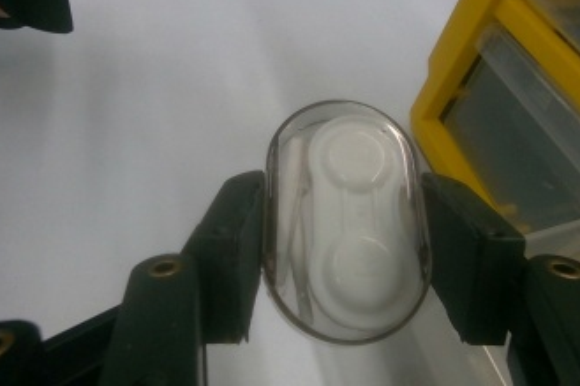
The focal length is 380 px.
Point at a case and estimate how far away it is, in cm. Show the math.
Pixel: (344, 219)
Edge pixels: (346, 101), (346, 342)
Span in pixels = 342 − 101 = 241 px
Actual span ≈ 5.6 cm
Depth = focal length × actual span / span in pixels = 380 × 5.6 / 241 = 8.8 cm
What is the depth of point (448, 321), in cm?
21.7
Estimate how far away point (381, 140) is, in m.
0.089
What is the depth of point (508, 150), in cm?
22.9
